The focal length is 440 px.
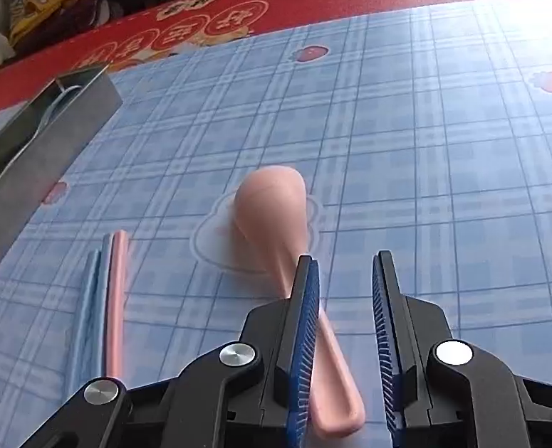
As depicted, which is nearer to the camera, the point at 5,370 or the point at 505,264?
the point at 505,264

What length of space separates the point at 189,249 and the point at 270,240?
5.4 cm

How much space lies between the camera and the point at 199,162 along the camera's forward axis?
0.266 metres

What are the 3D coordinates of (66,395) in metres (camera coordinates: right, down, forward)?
(-0.101, 0.084, 0.182)

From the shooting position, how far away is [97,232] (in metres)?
0.256

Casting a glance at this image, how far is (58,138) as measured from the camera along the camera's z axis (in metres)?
0.311

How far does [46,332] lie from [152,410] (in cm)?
17.2

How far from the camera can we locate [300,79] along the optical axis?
29.3cm

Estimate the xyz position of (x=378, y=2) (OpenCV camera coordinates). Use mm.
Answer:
(87, -195, 345)

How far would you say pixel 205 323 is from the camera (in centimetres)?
18.5

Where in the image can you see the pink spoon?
(289, 257)

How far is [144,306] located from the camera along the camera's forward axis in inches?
8.00

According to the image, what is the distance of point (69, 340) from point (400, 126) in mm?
209

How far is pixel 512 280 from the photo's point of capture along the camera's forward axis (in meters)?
0.147

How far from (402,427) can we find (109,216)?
0.769 feet

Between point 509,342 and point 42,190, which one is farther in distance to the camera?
point 42,190

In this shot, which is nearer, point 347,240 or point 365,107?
point 347,240

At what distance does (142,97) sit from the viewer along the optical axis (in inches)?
14.39
